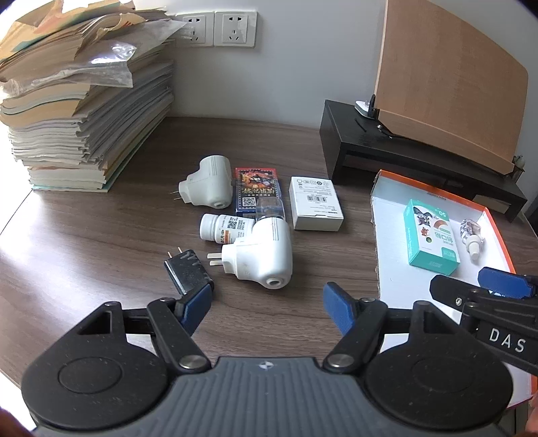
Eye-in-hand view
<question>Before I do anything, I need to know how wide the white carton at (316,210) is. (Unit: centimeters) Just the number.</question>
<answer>6</answer>
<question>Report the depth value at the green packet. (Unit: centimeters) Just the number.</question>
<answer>26</answer>
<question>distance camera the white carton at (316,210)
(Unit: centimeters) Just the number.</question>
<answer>30</answer>
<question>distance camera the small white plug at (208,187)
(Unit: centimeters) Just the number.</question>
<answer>29</answer>
